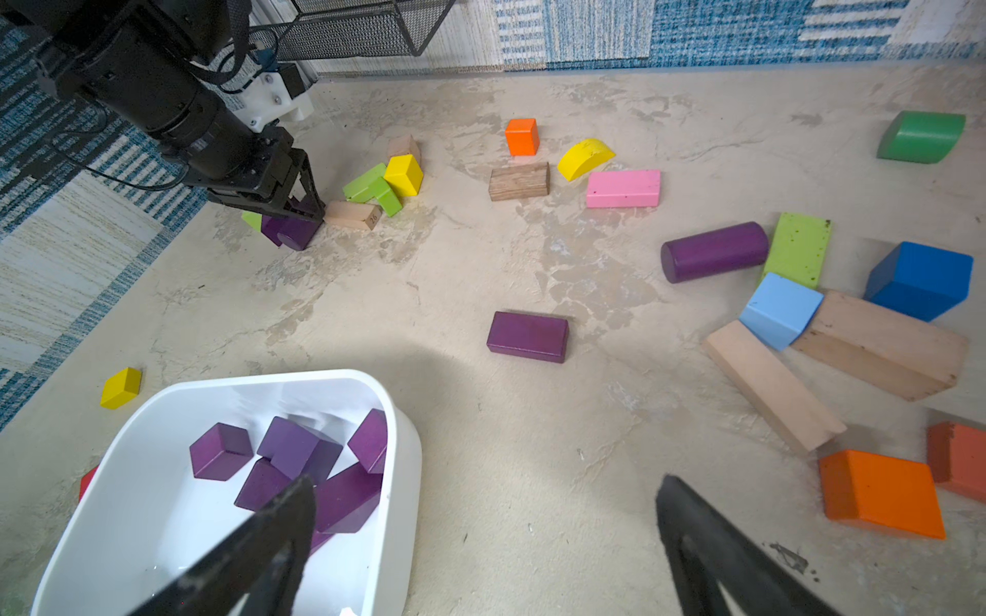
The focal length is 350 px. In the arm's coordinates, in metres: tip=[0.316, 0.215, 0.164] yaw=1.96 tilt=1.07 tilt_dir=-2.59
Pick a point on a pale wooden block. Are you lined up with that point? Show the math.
Pale wooden block: at (799, 418)
Spot straight below the gripper: (556, 532)
Offset right in the picture: about 0.142 m
Offset up in the picture: about 0.050 m
Picture right, in the arm's axes = (cos(yaw), sin(yaw)) = (cos(1.96), sin(1.96)) = (-0.379, 0.925)
Picture up, in the arm's axes = (-sin(yaw), cos(yaw)) = (-0.925, -0.379)
Move = offset right * picture right + offset up * picture up = 0.142 * (-0.379, 0.925) + 0.050 * (-0.925, -0.379) = (-0.100, 0.112) m
Goal = tip + move = (0.316, 0.215) + (-0.100, 0.112) = (0.216, 0.327) m
Length of the move = sqrt((-0.100)^2 + 0.112^2) = 0.150 m
Lined up (within 0.02 m)? 0.150 >= 0.02, so no
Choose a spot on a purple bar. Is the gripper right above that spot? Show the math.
Purple bar: at (727, 249)
Spot straight below the gripper: (556, 532)
Offset right in the picture: about 0.138 m
Offset up in the picture: about 0.154 m
Picture right, in the arm's axes = (cos(yaw), sin(yaw)) = (cos(1.96), sin(1.96)) = (-0.379, 0.925)
Picture up, in the arm's axes = (-sin(yaw), cos(yaw)) = (-0.925, -0.379)
Move = offset right * picture right + offset up * picture up = 0.138 * (-0.379, 0.925) + 0.154 * (-0.925, -0.379) = (-0.195, 0.069) m
Goal = tip + move = (0.316, 0.215) + (-0.195, 0.069) = (0.121, 0.284) m
Length of the move = sqrt((-0.195)^2 + 0.069^2) = 0.207 m
Lined up (within 0.02 m)? 0.207 >= 0.02, so no
